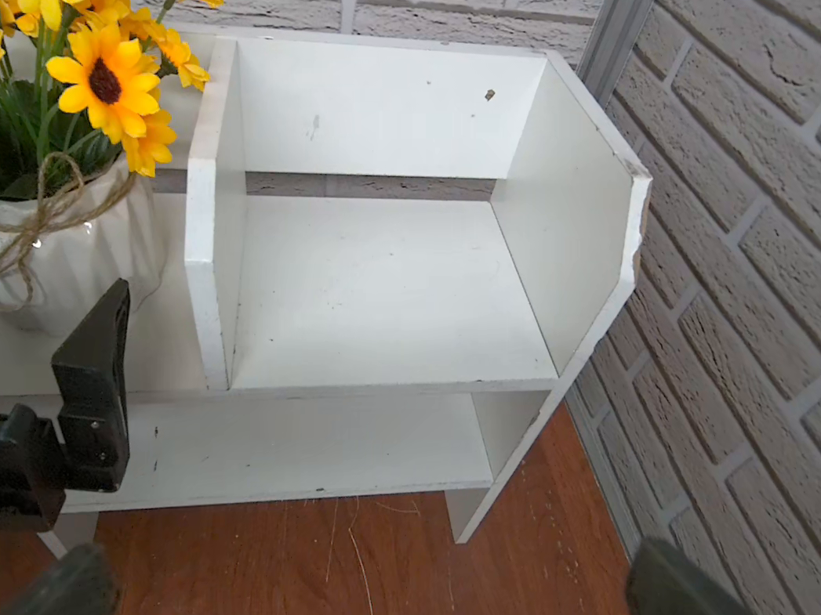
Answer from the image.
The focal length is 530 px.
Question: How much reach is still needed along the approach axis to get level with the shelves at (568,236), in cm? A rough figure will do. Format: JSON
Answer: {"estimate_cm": 21}

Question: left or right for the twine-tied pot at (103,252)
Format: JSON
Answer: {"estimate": "left"}

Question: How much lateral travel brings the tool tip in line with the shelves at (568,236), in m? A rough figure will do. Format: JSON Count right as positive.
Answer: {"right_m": 0.10}

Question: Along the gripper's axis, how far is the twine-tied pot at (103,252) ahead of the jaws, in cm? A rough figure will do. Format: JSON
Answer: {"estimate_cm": 16}

